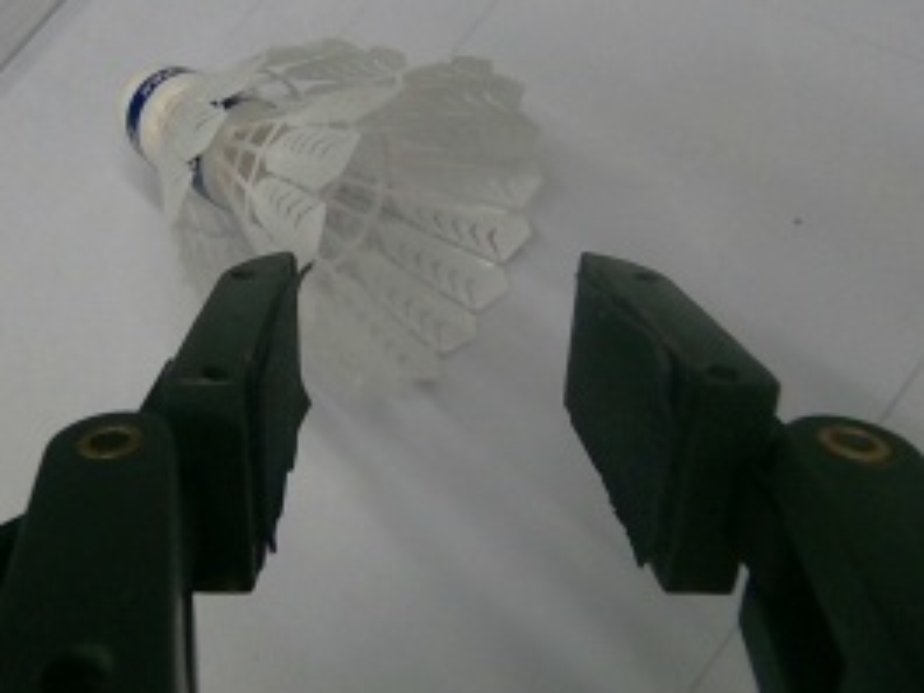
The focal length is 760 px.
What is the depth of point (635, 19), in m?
0.178
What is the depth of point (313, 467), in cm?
16.2
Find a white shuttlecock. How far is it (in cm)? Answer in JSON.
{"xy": [309, 190], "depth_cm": 12.8}
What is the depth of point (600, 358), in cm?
9.5
